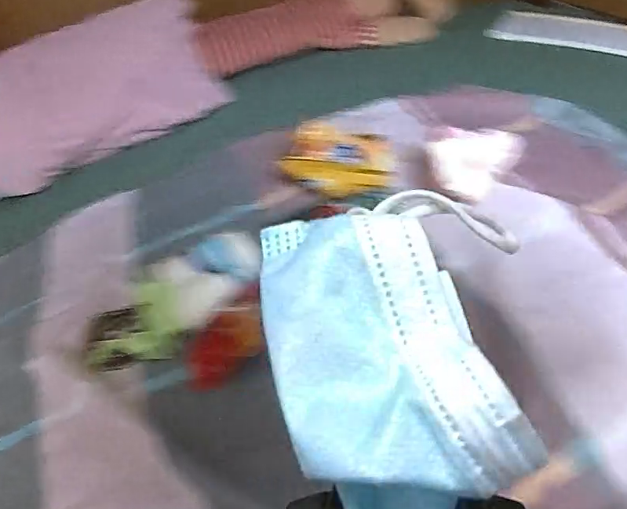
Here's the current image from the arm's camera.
From the lens, the light blue face mask at (377, 371) is about 3.4 inches away.
Point (124, 344) has a depth from the camera of 15.0 inches.
Measured from the camera, point (267, 23) is 42.0 inches away.
Relative to the camera, point (539, 330) sits at a depth of 12.7 inches.
